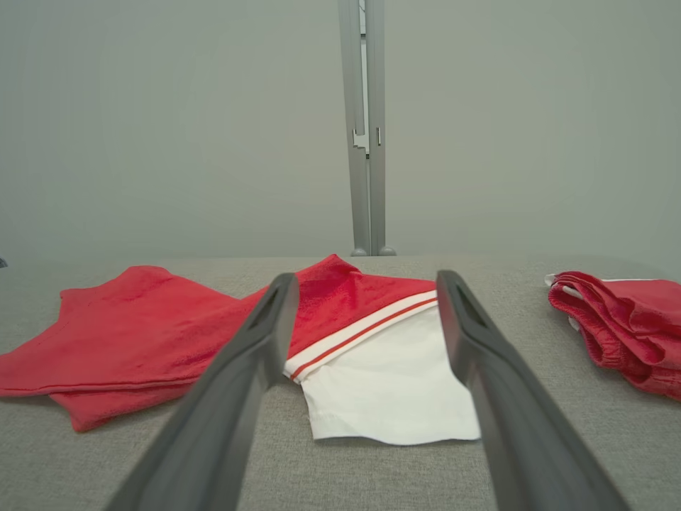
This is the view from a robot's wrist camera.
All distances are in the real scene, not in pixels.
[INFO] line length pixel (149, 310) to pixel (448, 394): 302 mm
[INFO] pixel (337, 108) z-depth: 681 mm
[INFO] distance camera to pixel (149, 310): 367 mm
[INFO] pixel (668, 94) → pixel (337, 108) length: 623 mm
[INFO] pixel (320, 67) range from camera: 654 mm
